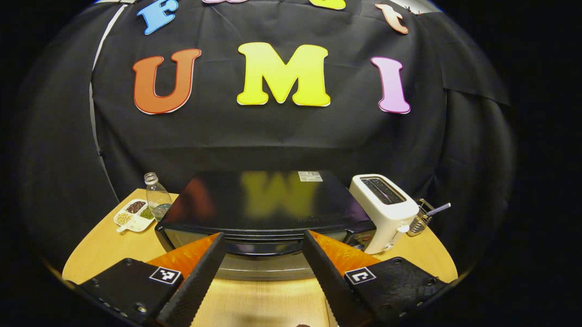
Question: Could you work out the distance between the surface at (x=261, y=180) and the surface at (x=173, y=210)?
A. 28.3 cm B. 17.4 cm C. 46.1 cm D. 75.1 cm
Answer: B.

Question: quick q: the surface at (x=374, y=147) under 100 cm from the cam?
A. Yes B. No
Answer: A.

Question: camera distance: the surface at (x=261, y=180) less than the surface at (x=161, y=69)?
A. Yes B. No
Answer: A.

